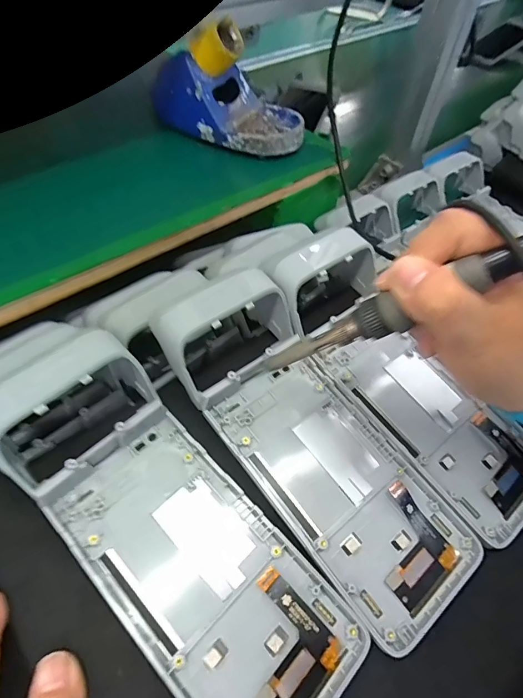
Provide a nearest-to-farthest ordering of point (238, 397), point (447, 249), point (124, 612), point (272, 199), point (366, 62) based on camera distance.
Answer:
1. point (447, 249)
2. point (124, 612)
3. point (238, 397)
4. point (272, 199)
5. point (366, 62)

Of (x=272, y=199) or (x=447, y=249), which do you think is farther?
(x=272, y=199)

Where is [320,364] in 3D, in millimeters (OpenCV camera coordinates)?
(39, 10, 277)

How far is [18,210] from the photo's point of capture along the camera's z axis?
441 millimetres

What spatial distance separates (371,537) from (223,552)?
0.081m

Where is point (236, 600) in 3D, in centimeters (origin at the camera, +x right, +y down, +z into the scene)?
(-1.2, 12.3, 20.2)

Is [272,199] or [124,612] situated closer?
[124,612]

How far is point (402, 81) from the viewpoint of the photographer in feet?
1.657

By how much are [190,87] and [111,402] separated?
0.298 meters

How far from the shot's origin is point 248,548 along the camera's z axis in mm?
215

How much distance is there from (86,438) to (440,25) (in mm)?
525

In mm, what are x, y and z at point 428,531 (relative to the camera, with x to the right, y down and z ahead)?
(93, 102, 229)

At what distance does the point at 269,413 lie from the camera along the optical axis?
0.840 feet

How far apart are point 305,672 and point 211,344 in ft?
0.620

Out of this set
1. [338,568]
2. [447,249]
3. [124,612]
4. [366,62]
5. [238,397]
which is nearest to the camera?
[447,249]

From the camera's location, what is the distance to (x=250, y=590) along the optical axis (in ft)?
0.670

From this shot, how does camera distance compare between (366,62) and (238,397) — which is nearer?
(238,397)

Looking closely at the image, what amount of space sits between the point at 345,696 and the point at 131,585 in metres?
0.112

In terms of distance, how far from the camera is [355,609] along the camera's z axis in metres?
0.203

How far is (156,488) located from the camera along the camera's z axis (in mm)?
225

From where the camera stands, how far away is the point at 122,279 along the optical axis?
39.3 cm

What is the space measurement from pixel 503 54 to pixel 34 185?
4.131 feet

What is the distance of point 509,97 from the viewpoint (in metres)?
0.604
